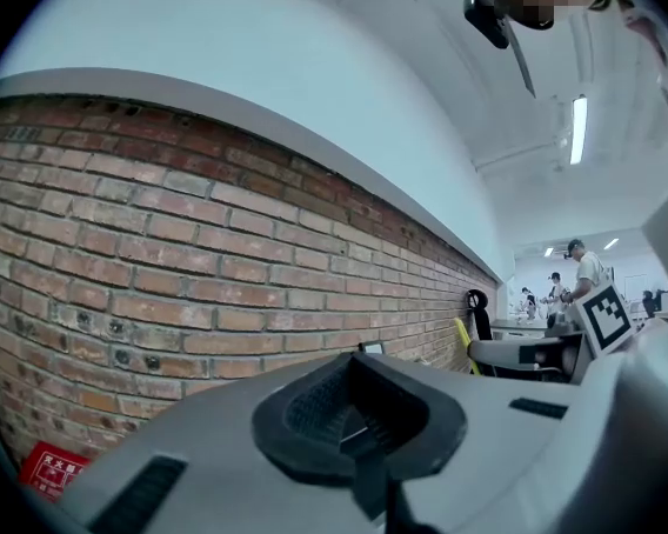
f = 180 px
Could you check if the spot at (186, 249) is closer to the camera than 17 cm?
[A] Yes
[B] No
[B] No

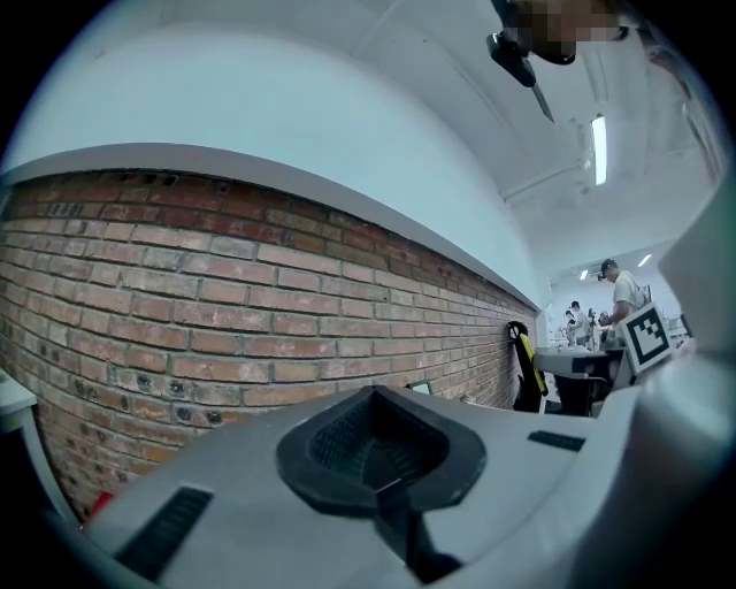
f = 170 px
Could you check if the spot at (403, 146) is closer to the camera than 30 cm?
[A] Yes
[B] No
[B] No

